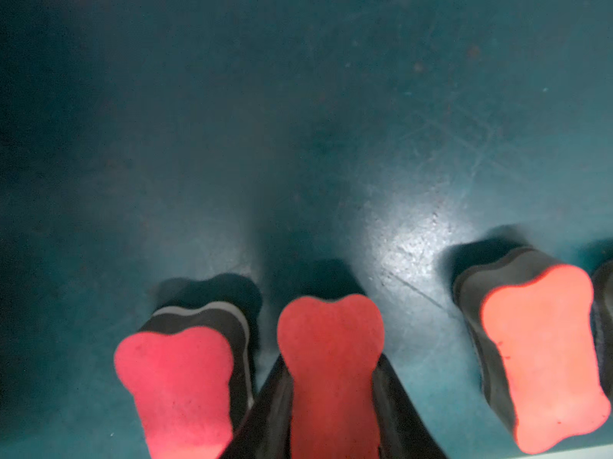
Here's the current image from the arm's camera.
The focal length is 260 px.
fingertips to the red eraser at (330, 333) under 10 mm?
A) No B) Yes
A
